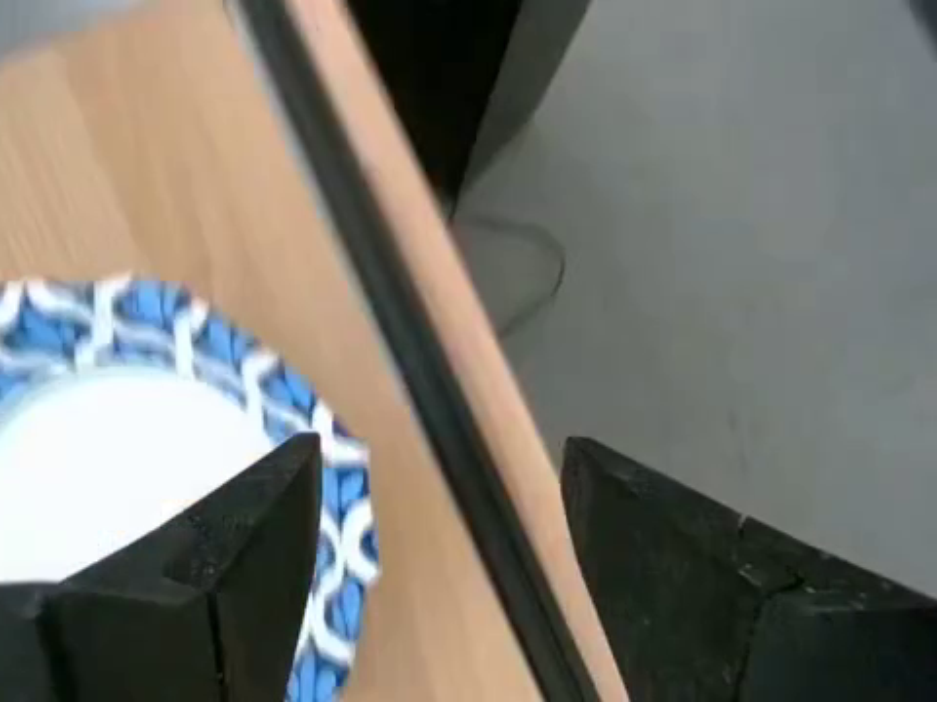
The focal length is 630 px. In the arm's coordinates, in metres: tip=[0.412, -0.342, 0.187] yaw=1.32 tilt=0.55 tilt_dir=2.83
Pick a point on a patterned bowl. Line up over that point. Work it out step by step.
Patterned bowl: pixel (73, 402)
Where the gripper would land: (395, 469)
Gap right in the image ≈ -0.098 m
Gap up in the image ≈ 0.018 m
Image right, in the arm's axes = (cos(yaw), sin(yaw)) = (cos(1.32), sin(1.32)) = (0.248, 0.969)
Image up, in the arm's axes = (-sin(yaw), cos(yaw)) = (-0.969, 0.248)
Move = gap right × image right + gap up × image up = -0.098 × (0.248, 0.969) + 0.018 × (-0.969, 0.248) = (-0.042, -0.090) m
Target = tip + move = (0.412, -0.342) + (-0.042, -0.090) = (0.370, -0.432) m
Distance to move = √((-0.042)² + (-0.090)²) = 0.099 m
Lined up to begin with (within 0.02 m)? 0.099 ≥ 0.02, so no
